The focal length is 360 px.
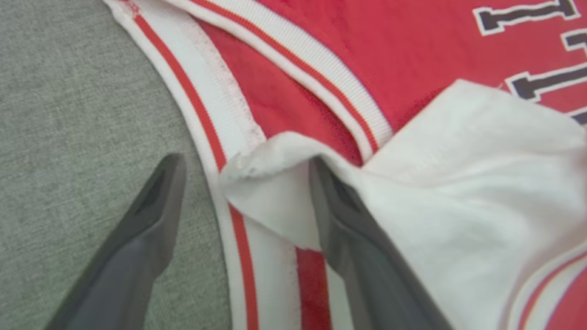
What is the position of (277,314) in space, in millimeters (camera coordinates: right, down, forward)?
(-5, 46, 115)

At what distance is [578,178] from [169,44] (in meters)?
0.148

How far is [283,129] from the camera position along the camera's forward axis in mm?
125

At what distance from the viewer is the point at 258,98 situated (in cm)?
12.5

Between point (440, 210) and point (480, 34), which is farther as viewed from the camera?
point (480, 34)

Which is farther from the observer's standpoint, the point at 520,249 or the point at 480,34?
the point at 480,34

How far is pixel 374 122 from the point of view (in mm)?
135

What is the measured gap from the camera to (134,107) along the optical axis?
0.113 metres

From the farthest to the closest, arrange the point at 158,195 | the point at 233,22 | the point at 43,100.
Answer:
the point at 233,22 > the point at 43,100 > the point at 158,195

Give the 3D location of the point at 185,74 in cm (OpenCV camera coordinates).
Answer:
(-3.7, -3.1, 12.0)

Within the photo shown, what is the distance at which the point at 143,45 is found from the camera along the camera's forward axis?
11.8 cm

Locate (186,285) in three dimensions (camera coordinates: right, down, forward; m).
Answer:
(-0.032, 0.037, 0.109)

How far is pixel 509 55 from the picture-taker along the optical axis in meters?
0.164

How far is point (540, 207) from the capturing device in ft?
0.436

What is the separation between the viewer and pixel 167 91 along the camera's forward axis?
11.8cm

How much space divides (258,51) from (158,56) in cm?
3.6

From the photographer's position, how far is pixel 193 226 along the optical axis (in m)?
0.112

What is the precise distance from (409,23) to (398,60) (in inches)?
0.74

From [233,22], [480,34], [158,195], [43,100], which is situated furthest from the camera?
[480,34]

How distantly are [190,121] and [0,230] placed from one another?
0.216 ft

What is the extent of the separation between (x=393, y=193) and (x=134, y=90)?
9.0cm

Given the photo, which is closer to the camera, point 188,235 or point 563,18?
point 188,235

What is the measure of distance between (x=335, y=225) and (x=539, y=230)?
0.087 m
